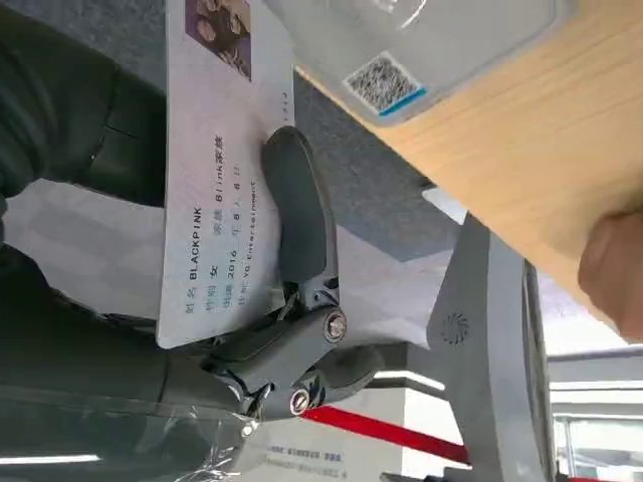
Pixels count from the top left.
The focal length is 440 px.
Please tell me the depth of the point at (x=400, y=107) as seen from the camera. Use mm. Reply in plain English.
Around 176 mm.
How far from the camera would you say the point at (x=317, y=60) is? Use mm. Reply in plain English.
161 mm.
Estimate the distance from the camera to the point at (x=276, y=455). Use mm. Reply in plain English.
I'd estimate 3905 mm.
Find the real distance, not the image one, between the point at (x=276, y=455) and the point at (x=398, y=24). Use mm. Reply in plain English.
It's about 4290 mm.
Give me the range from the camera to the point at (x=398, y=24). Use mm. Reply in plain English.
146 mm.
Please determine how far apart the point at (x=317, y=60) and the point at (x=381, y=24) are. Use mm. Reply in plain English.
About 26 mm apart.
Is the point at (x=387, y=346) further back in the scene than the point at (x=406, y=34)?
yes
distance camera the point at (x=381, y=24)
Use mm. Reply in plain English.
About 147 mm from the camera.
